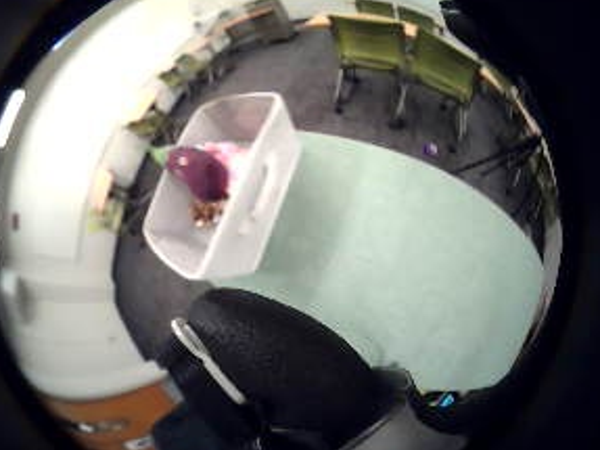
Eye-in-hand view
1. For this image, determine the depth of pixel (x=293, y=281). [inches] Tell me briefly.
I'd estimate 13.4 in.
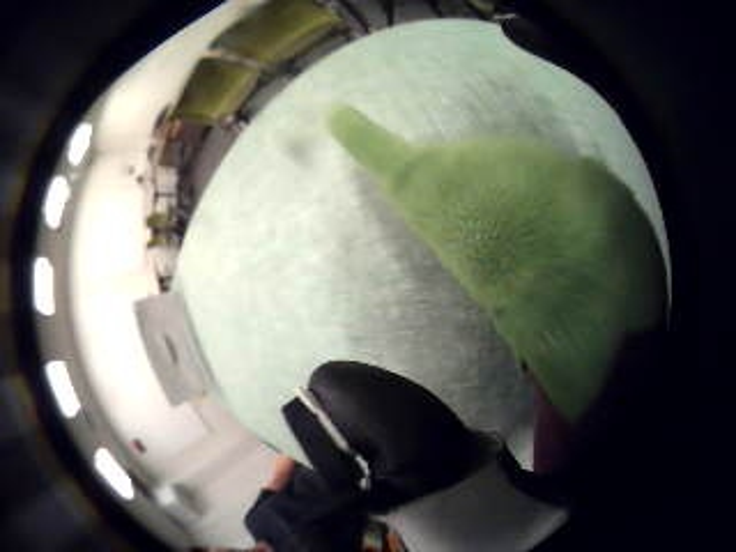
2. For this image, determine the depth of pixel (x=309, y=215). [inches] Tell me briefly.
I'd estimate 5.1 in.
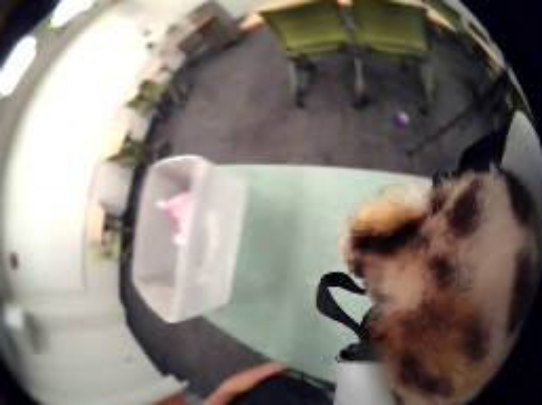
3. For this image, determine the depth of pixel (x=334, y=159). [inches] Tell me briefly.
I'd estimate 42.6 in.
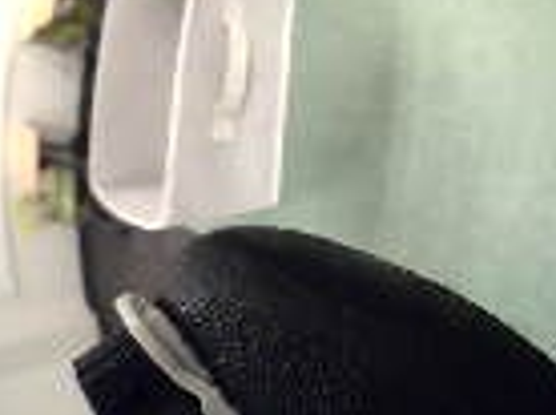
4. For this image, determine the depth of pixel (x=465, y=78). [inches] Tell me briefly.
I'd estimate 10.2 in.
